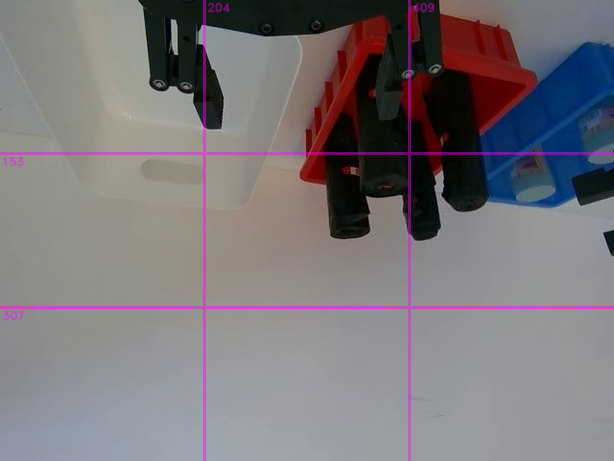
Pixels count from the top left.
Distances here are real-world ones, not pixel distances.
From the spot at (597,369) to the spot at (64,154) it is 845 mm.
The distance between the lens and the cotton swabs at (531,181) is 513 mm.
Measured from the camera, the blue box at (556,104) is 413 mm away.
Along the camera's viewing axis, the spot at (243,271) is 545 mm out.
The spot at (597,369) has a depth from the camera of 643 mm.
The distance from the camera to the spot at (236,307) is 524 mm.
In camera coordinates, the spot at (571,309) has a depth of 678 mm.
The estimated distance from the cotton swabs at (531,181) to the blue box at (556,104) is 127 mm.
